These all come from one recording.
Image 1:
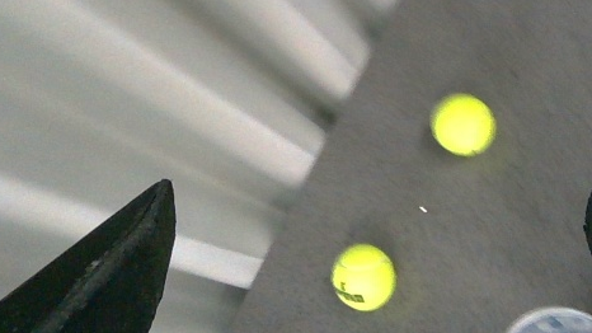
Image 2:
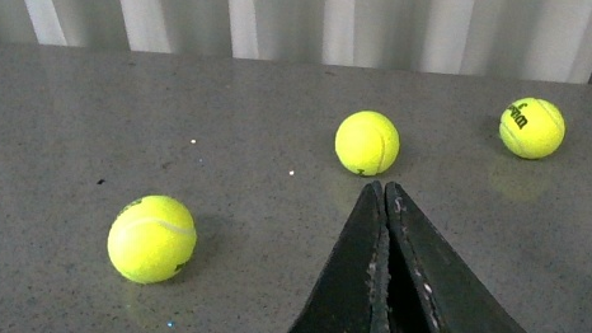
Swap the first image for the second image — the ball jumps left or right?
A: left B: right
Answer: A
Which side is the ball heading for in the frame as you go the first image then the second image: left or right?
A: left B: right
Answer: A
